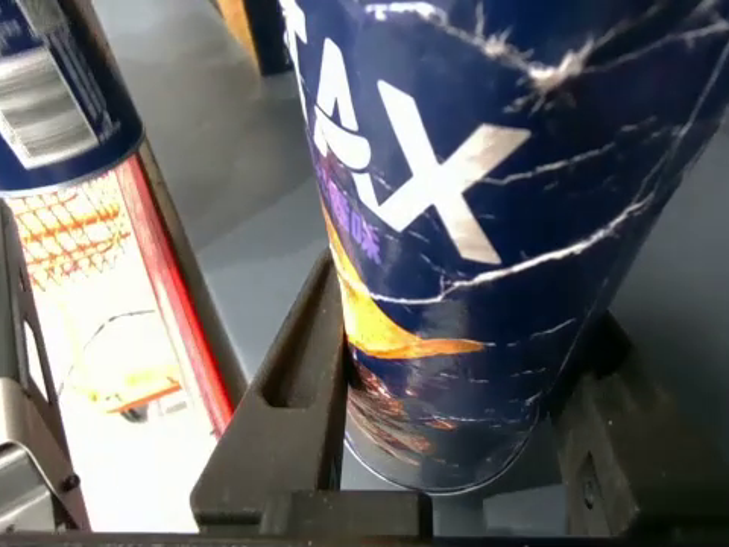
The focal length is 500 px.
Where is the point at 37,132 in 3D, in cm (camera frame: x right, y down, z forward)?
(-11.5, -5.0, 18.7)

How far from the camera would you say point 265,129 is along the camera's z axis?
0.32m

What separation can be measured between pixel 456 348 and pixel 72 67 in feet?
0.59

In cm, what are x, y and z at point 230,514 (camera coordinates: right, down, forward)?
(-1.7, 3.1, 6.6)

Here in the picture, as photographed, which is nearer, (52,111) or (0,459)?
(52,111)

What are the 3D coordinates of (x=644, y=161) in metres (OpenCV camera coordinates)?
(0.027, -0.011, 0.047)

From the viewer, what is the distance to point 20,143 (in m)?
0.19

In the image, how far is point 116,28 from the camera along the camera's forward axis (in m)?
0.43

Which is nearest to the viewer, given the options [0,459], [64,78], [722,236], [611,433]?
[611,433]

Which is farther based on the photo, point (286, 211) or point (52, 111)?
point (286, 211)

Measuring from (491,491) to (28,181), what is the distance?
0.20m

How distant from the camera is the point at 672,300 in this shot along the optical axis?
0.21m

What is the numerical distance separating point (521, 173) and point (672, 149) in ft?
0.05

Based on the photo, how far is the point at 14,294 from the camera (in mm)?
391

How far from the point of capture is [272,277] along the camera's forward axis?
0.799 ft

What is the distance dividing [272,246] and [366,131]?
21.2 cm

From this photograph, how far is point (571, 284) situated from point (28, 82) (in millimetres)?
192

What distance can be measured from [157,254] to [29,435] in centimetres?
16.6

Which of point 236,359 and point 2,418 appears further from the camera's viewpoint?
point 2,418

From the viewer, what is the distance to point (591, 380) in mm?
84

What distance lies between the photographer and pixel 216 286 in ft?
0.80

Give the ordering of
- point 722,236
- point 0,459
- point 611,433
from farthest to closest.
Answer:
point 0,459, point 722,236, point 611,433

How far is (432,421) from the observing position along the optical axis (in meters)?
0.10
